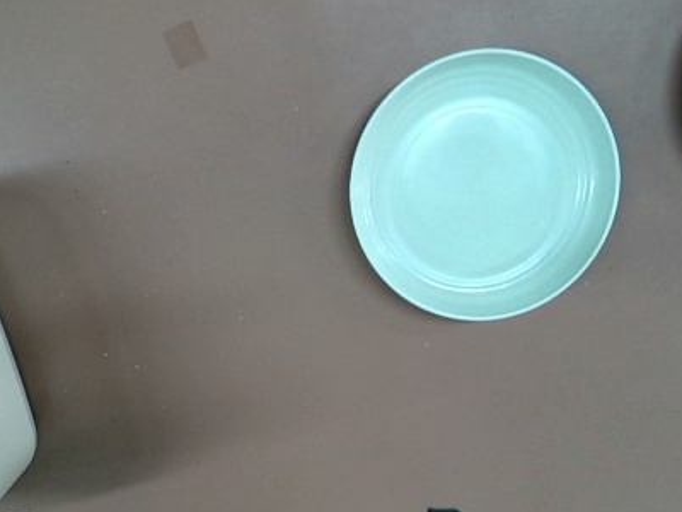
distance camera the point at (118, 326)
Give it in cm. Around 52.0 centimeters.
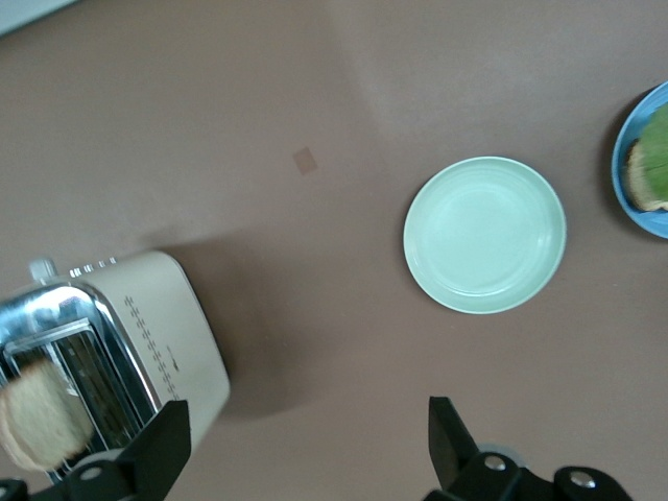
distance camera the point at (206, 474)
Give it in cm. Around 63.4 centimeters.
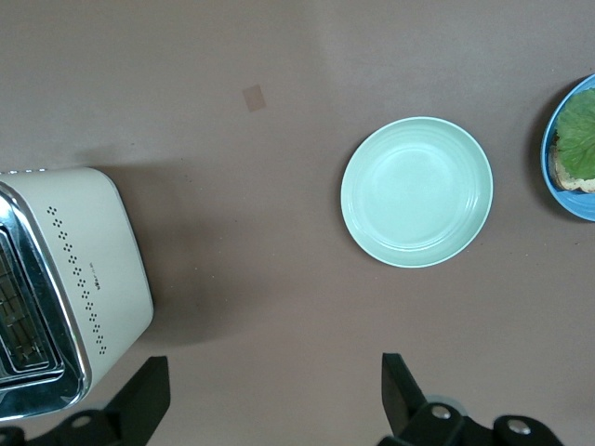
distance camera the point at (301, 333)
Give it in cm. Around 54.5 centimeters.
